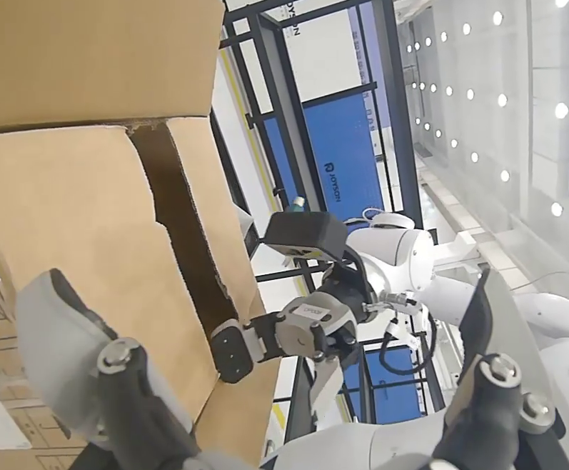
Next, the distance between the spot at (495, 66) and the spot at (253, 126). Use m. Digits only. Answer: 5.86
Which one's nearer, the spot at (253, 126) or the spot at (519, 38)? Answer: spot at (253, 126)
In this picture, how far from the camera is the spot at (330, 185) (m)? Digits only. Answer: 3.18
